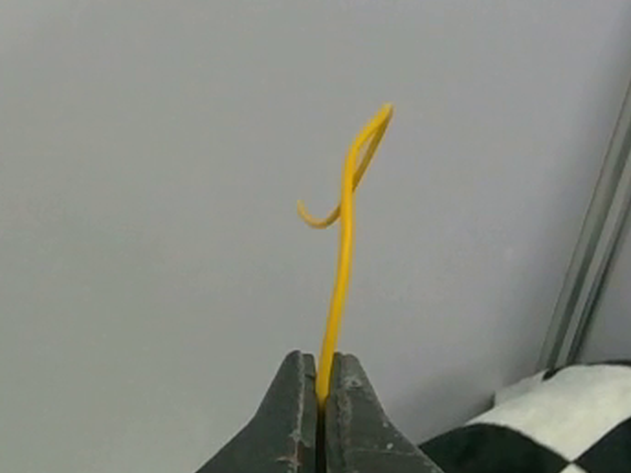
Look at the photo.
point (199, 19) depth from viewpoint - 42.1 centimeters
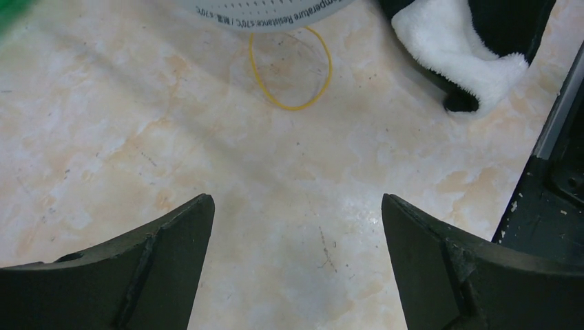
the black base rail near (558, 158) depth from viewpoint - 23.0 centimeters
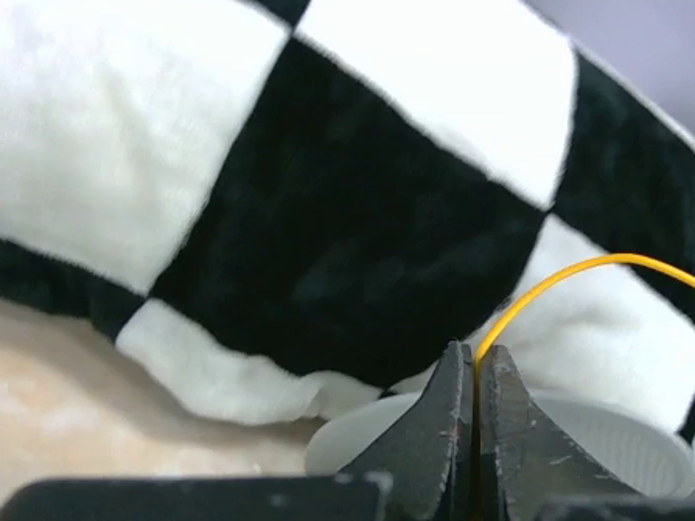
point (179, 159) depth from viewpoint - 30.0 centimeters
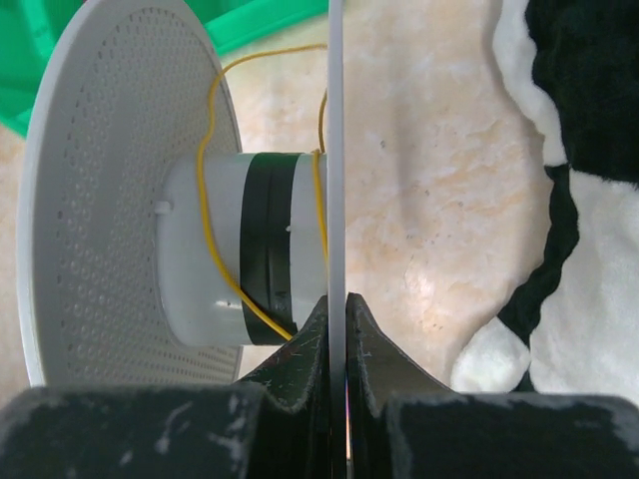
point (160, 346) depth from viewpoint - 16.2 centimeters
